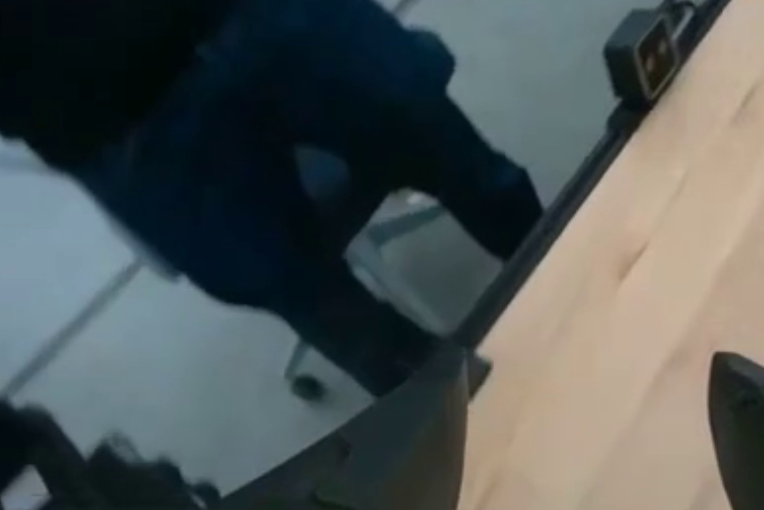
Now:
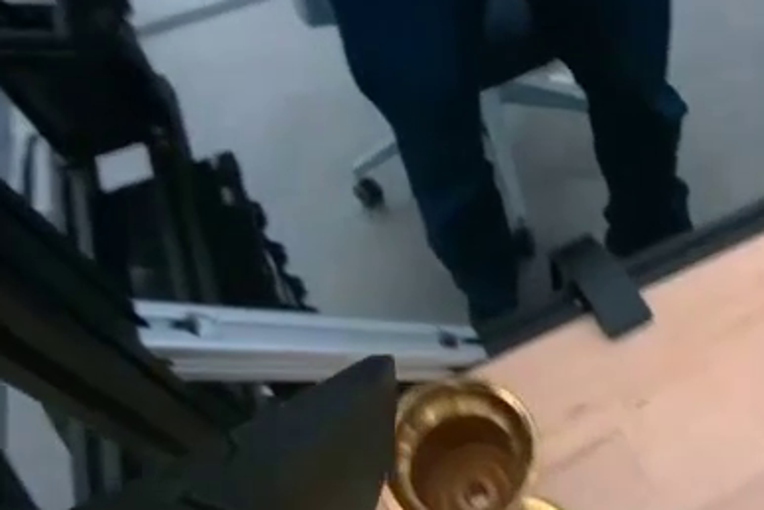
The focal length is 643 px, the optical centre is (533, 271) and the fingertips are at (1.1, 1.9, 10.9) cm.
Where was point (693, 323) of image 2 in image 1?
[524, 350]
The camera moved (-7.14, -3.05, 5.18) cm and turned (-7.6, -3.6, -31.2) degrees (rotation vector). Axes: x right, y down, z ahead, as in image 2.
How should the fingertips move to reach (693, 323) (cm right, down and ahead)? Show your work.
In image 1: (524, 350)
Lens distortion: small
Without the rotation = (524, 350) rotated by (7.6, 3.6, 31.2) degrees = (546, 263)
Disparity in x = 546 − 693 = -147 px
Pixels from centre = 546 − 533 = 13 px
Depth = (focal length × move right − pixels from centre × move ahead) / disparity = (643 × (-7.14) − 13 × 5.18) / (-147) = (-4591.02 − 67.34) / (-147) = -4658.36 / (-147) = 31.7 cm
Right of the camera = (x − centre x) × depth / focal length = (693 − 533) × 31.7 / 643 = 7.9 cm
Down from the camera = (y − centre y) × depth / focal length = (323 − 271) × 31.7 / 643 = 2.6 cm
Offset = (right, down, depth) − fingertips = (7.9, 2.6, 31.7) − (1.1, 1.9, 10.9) = (6.8, 0.7, 20.8) cm
Between the fingers? no
